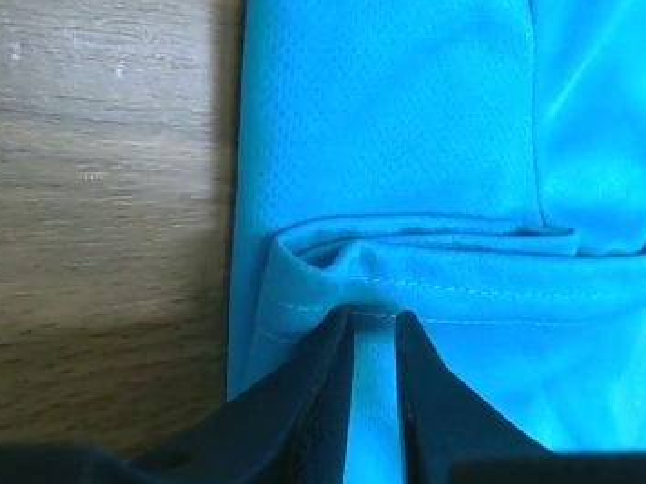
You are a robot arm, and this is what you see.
Nearer to camera: the surface at (325, 6), or the surface at (505, 321)?
the surface at (325, 6)
Compute the depth of the surface at (73, 89) in camera coordinates.
114mm
How much distance separates the camera from the surface at (463, 278)?
156mm
what's the real distance the surface at (325, 6) to the surface at (73, 89)
46mm
Tell me how far into the scene the surface at (262, 211) sits, measured from the camera.
133mm
How far off is the surface at (362, 77) from whoever took this picture?
137mm
